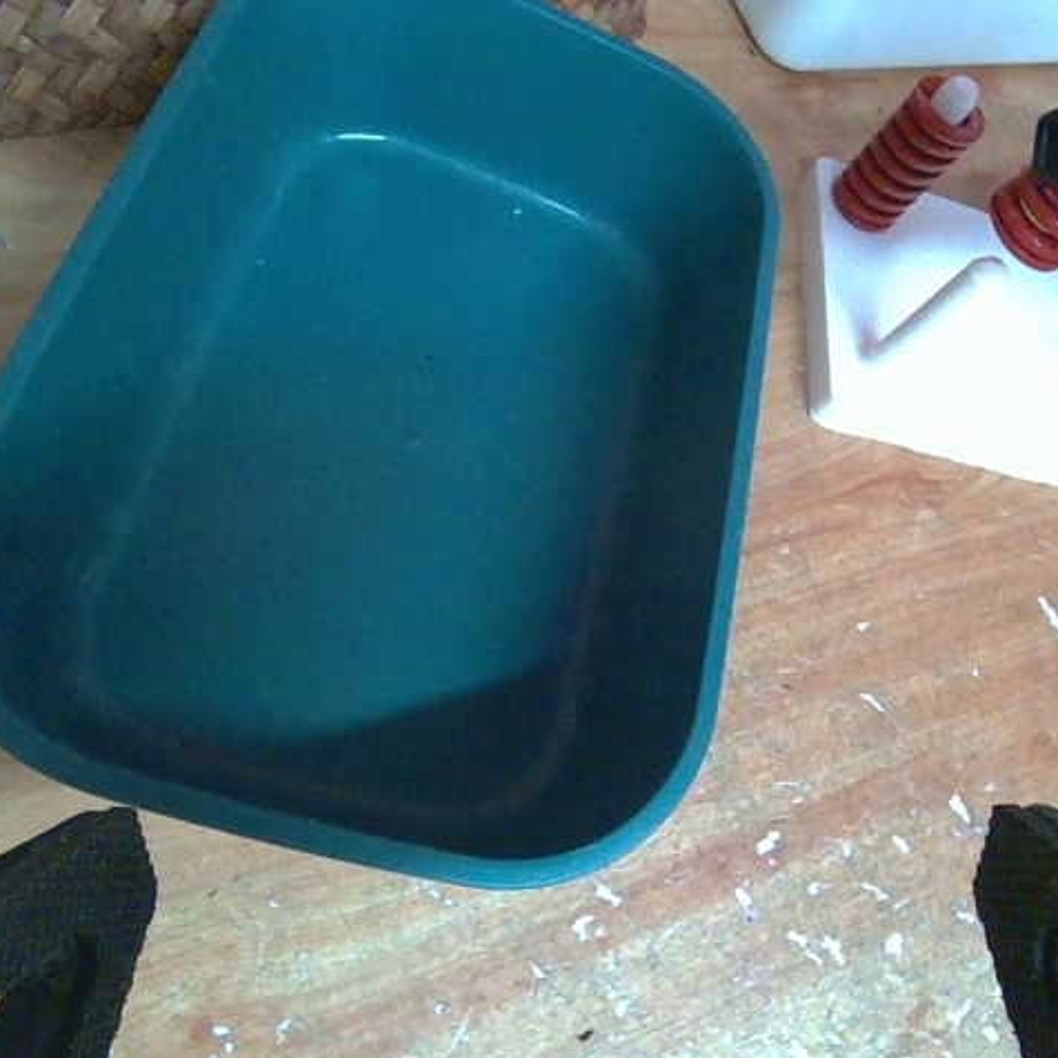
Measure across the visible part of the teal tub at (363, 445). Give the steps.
Physical size ≈ 16.5 cm
Opposite edges: (19, 341), (747, 495)
Size in the image = √((747 - 19)² + (495 - 341)²) = 744 px
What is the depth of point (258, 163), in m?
0.267
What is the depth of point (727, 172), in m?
0.270
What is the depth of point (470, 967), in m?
0.220
